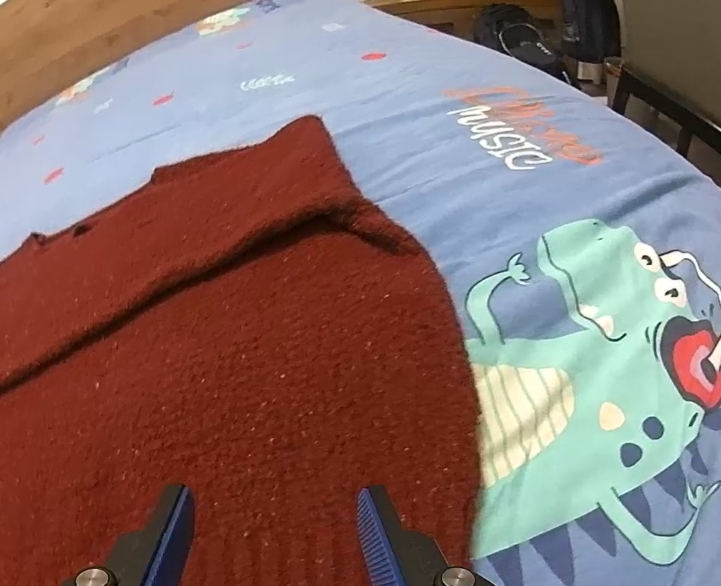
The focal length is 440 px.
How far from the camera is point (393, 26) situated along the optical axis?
82.6 centimetres

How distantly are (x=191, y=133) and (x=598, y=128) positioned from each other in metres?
0.50

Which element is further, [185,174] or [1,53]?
[1,53]

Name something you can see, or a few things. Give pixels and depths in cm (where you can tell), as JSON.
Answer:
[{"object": "blue cartoon bedsheet", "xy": [574, 176], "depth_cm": 33.8}, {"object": "wooden headboard", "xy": [118, 12]}, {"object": "dark red knit sweater", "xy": [217, 347], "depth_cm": 24.5}, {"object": "grey chair", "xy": [702, 12]}]

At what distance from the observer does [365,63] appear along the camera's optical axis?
62.5cm

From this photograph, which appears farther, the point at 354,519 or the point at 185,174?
the point at 185,174

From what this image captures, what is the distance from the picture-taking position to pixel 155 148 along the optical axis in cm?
53.3

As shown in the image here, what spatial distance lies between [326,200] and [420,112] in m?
0.23

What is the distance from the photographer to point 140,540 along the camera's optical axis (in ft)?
0.24

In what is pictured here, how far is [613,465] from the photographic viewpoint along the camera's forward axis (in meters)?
0.19

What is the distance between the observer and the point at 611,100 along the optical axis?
1179 mm

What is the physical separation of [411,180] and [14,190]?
71.5 centimetres

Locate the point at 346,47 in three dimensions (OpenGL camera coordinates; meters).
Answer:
(-0.006, 0.452, -0.722)

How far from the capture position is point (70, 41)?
4.108 ft

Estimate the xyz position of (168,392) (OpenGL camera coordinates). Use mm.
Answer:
(-107, -54, -227)

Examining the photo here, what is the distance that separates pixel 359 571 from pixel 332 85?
58.0cm

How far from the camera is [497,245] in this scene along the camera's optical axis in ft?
0.95

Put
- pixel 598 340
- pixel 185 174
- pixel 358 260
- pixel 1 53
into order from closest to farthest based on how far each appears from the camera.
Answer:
pixel 598 340 < pixel 358 260 < pixel 185 174 < pixel 1 53
